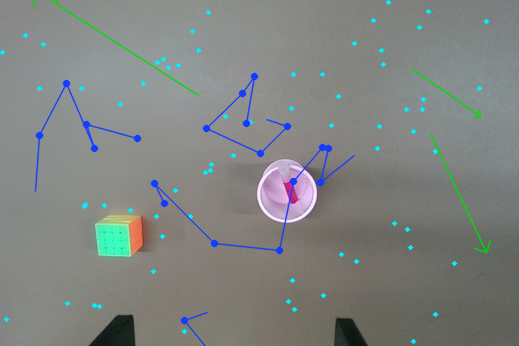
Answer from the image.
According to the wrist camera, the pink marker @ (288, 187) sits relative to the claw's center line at 6.5cm up.
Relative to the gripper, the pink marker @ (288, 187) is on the right.
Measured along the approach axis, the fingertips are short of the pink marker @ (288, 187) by 38.4cm.
